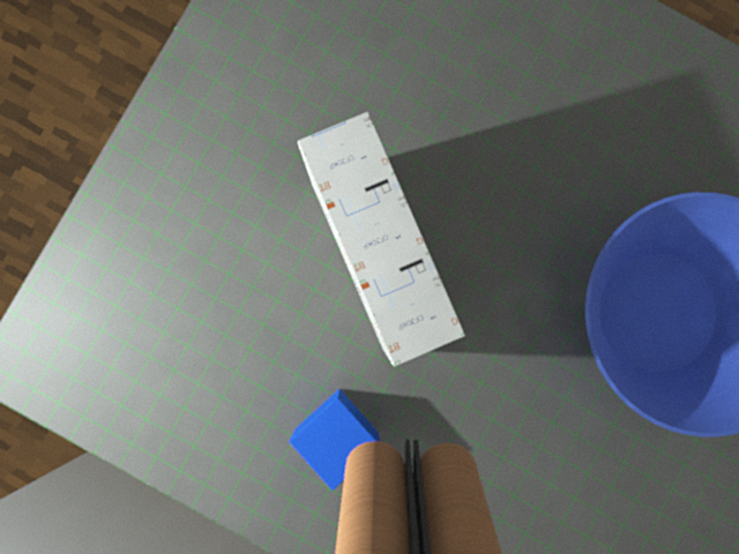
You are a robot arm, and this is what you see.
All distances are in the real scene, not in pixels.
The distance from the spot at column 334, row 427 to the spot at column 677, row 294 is 0.35 meters.
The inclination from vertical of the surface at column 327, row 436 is 90°.
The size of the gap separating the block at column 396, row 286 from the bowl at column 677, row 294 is 0.11 meters.
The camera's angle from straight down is 3°.
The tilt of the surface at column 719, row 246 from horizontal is 62°.
